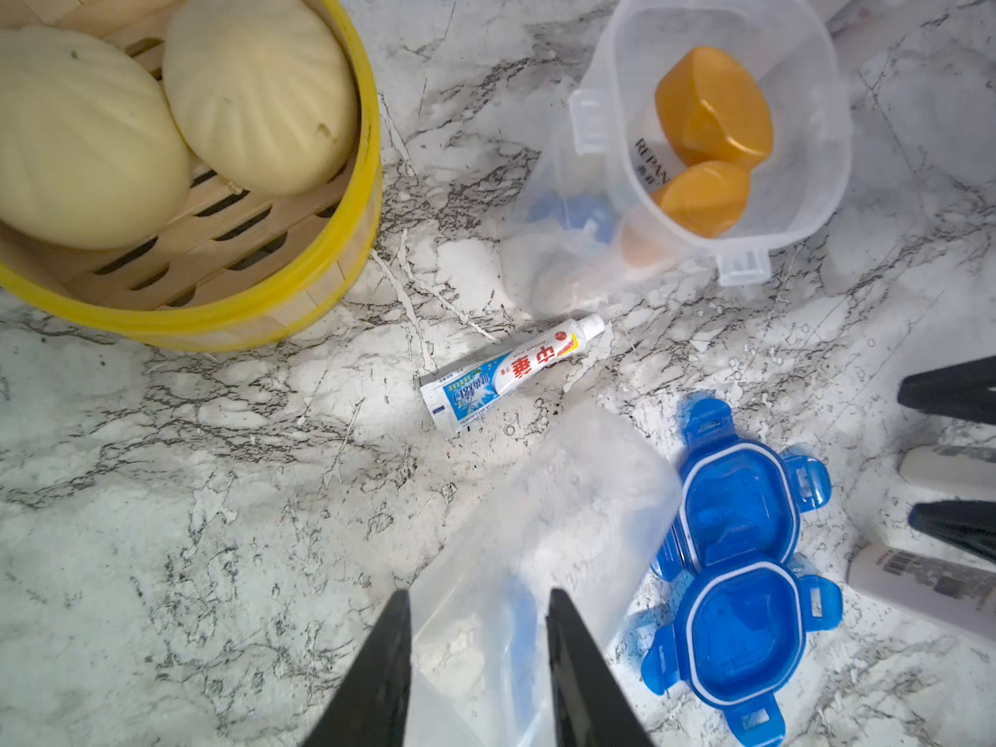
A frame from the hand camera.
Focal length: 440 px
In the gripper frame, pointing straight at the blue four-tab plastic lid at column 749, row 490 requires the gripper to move down.
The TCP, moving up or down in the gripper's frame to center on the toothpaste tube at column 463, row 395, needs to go 30 mm down.
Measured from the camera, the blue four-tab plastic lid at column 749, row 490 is 263 mm away.
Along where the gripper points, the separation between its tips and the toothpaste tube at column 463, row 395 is 135 mm.
